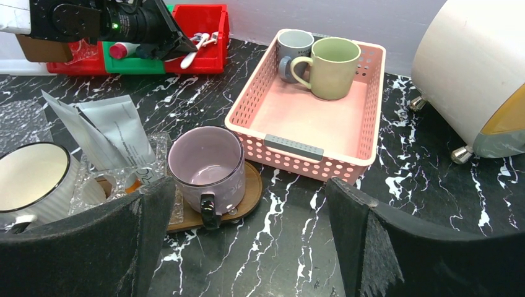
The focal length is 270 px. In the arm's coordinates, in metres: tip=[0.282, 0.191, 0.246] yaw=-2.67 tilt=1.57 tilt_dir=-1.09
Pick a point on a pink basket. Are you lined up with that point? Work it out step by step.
Pink basket: at (309, 135)
Going straight down, the gripper lands at: (261, 286)
Offset right in the image: about 0.085 m
Offset up in the image: about 0.239 m
Image right, in the arm's axes = (cos(yaw), sin(yaw)) = (cos(-2.67), sin(-2.67)) = (-0.891, -0.454)
Image up, in the arm's axes = (-sin(yaw), cos(yaw)) = (0.454, -0.891)
Move = offset right * image right + offset up * image up = 0.085 * (-0.891, -0.454) + 0.239 * (0.454, -0.891) = (0.033, -0.252) m
Goal = tip + move = (0.282, 0.191) + (0.033, -0.252) = (0.315, -0.061) m
Length of the move = sqrt(0.033^2 + (-0.252)^2) = 0.254 m
Lined up (within 0.02 m)? 0.254 >= 0.02, so no
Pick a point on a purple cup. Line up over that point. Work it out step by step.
Purple cup: at (207, 151)
Going straight down, the gripper lands at: (261, 286)
Offset right in the image: about -0.071 m
Offset up in the image: about 0.149 m
Image right, in the arm's axes = (cos(yaw), sin(yaw)) = (cos(-2.67), sin(-2.67)) = (-0.891, -0.454)
Image up, in the arm's axes = (-sin(yaw), cos(yaw)) = (0.454, -0.891)
Move = offset right * image right + offset up * image up = -0.071 * (-0.891, -0.454) + 0.149 * (0.454, -0.891) = (0.131, -0.101) m
Goal = tip + move = (0.282, 0.191) + (0.131, -0.101) = (0.413, 0.090) m
Length of the move = sqrt(0.131^2 + (-0.101)^2) = 0.165 m
Lined up to begin with (within 0.02 m)? 0.165 >= 0.02, so no
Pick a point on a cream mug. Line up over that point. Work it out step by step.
Cream mug: at (336, 52)
Going straight down, the gripper lands at: (261, 286)
Offset right in the image: about 0.147 m
Offset up in the image: about 0.390 m
Image right, in the arm's axes = (cos(yaw), sin(yaw)) = (cos(-2.67), sin(-2.67)) = (-0.891, -0.454)
Image up, in the arm's axes = (-sin(yaw), cos(yaw)) = (0.454, -0.891)
Move = offset right * image right + offset up * image up = 0.147 * (-0.891, -0.454) + 0.390 * (0.454, -0.891) = (0.046, -0.414) m
Goal = tip + move = (0.282, 0.191) + (0.046, -0.414) = (0.328, -0.223) m
Length of the move = sqrt(0.046^2 + (-0.414)^2) = 0.417 m
Lined up to begin with (within 0.02 m)? 0.417 >= 0.02, so no
